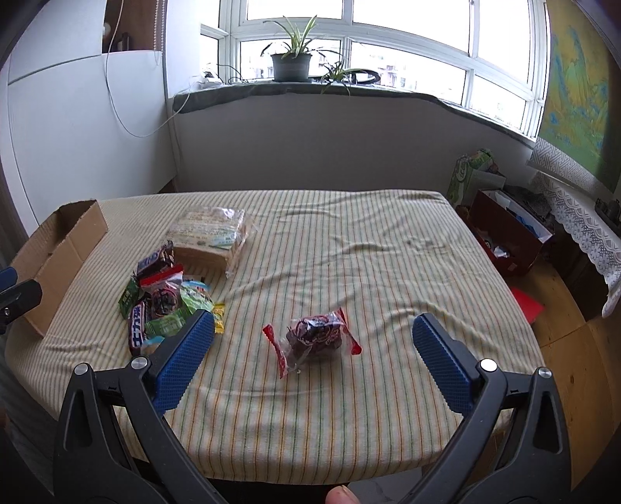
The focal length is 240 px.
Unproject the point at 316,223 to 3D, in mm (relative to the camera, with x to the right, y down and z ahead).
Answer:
(8, -31, 348)

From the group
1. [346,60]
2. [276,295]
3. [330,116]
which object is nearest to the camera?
[276,295]

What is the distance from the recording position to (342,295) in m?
0.247

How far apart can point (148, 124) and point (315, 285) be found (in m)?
0.760

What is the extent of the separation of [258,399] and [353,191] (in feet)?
2.569

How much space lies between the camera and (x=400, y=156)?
0.762m

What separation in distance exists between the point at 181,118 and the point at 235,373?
84.8 cm

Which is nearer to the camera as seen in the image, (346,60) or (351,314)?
(351,314)

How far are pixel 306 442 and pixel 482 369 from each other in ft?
0.468

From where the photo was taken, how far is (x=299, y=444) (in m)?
0.131

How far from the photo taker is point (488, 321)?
0.206m

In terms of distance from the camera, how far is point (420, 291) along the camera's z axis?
24.9 centimetres

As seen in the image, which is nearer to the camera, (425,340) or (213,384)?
(425,340)

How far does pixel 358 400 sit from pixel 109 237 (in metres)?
0.440

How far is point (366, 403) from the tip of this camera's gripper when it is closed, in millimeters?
105

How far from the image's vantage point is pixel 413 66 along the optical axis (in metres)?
1.103

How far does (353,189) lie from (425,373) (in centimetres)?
74.3

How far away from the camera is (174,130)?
2.291 feet

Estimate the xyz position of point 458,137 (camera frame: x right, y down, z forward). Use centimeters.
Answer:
(53.9, -39.7, 69.2)

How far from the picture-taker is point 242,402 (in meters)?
0.155

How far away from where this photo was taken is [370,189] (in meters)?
0.841

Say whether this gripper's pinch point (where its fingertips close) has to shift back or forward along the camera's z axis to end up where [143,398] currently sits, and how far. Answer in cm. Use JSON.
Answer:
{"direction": "back", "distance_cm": 8.4}

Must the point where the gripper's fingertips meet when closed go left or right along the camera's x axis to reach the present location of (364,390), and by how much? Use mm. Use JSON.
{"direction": "right", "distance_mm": 42}

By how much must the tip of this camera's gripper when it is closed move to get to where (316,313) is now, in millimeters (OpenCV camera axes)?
(4, 30, 99)

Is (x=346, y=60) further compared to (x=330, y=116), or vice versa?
(x=346, y=60)

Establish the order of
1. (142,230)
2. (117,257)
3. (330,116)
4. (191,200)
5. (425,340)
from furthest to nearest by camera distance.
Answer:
(330,116) > (191,200) > (142,230) > (117,257) > (425,340)

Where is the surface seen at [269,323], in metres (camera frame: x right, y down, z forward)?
(-0.040, 0.075, 0.217)
